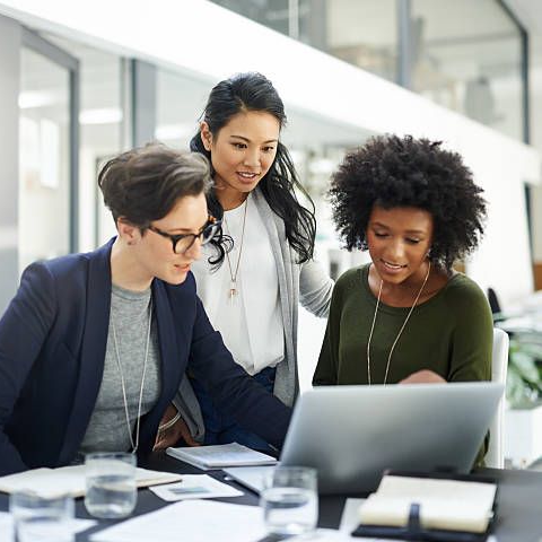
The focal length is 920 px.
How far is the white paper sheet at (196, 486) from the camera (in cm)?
157.8
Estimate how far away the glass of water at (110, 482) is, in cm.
141.3
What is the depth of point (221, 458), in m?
1.832
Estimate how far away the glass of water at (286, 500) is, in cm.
131.6
